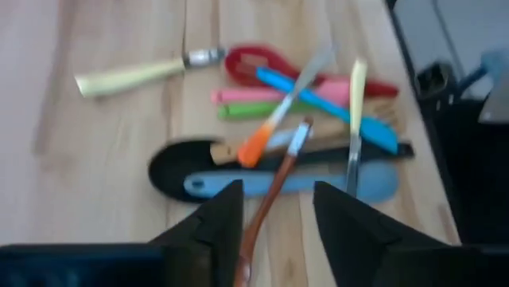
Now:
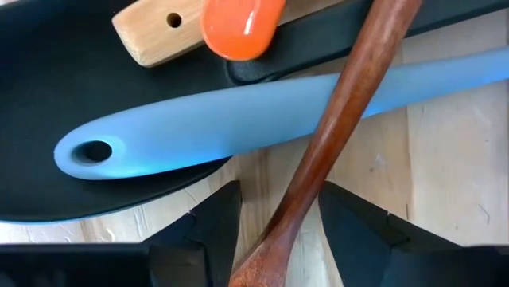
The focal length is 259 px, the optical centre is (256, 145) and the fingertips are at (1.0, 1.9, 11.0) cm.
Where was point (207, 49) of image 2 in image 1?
[234, 162]
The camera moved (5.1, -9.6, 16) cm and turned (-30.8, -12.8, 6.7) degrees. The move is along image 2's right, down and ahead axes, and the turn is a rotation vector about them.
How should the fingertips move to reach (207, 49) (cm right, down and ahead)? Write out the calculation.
Match in image 1: (234, 162)
Lens distortion: small
Without the rotation = (234, 162) rotated by (30.8, 12.8, -6.7) degrees = (288, 11)
Shift in x = 288 - 207 = 81 px
Pixels from centre = 288 - 256 = 32 px
Depth = (focal length × move right - pixels from centre × move ahead) / shift = (259 × 5.1 - 32 × 16) / 81 = (1320.9 - 512) / 81 = 808.9 / 81 = 10.0 cm
Right of the camera = (x - centre x) × depth / focal length = (207 - 256) × 10.0 / 259 = -1.9 cm
Down from the camera = (y - centre y) × depth / focal length = (49 - 145) × 10.0 / 259 = -3.7 cm
Offset = (right, down, depth) - fingertips = (-1.9, -3.7, 10.0) - (1.0, 1.9, 11.0) = (-2.9, -5.6, -1.0) cm
Between the fingers? no
